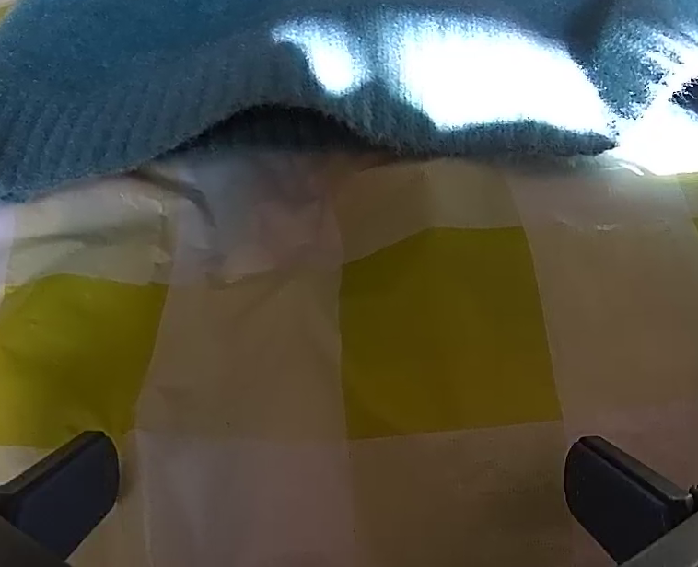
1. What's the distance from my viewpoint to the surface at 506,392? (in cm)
17.1 cm
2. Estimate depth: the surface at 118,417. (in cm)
17.9 cm
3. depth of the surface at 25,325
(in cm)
19.8 cm
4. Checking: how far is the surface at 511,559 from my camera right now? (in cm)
14.6 cm
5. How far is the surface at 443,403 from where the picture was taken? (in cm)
17.1 cm
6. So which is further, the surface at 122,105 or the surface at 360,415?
the surface at 122,105
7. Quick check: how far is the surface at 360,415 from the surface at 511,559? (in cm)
5.3 cm
